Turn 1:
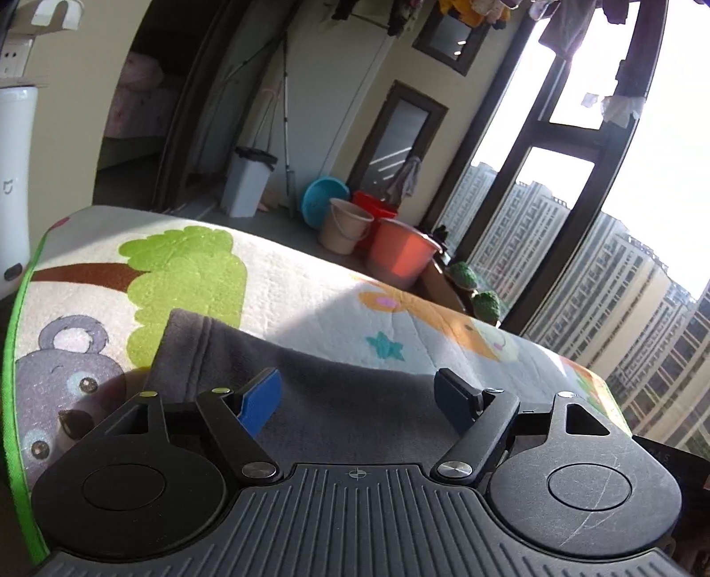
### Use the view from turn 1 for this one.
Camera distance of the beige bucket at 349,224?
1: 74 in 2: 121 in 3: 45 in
1: 74 in

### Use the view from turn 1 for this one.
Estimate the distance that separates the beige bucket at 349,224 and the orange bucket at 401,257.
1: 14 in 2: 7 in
1: 14 in

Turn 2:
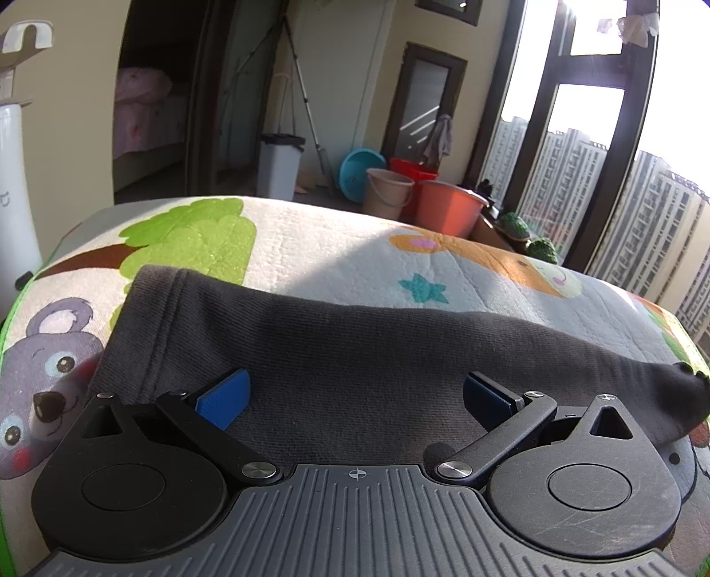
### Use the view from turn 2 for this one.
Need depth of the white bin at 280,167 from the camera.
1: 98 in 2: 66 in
2: 66 in

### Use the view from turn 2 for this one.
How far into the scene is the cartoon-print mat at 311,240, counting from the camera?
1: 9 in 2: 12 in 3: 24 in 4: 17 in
2: 12 in

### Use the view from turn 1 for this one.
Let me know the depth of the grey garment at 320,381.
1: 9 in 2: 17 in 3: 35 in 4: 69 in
1: 9 in

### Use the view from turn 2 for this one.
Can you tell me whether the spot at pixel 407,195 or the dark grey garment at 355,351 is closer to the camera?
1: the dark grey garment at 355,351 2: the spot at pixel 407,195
1: the dark grey garment at 355,351

